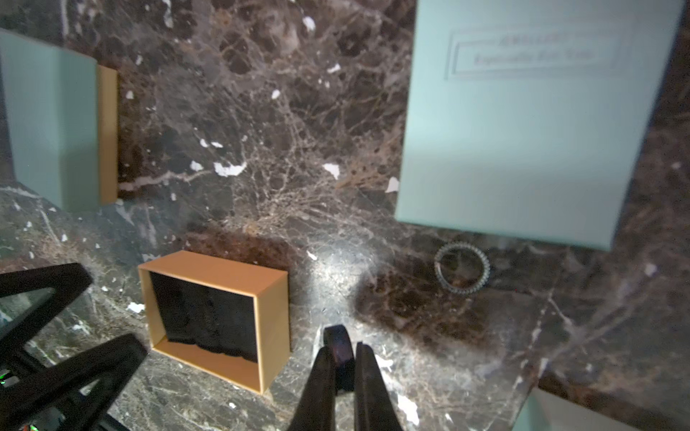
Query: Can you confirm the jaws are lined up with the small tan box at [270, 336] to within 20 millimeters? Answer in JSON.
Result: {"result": false}
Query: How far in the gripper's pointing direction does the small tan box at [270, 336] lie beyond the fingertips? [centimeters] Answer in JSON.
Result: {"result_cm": 1.6}
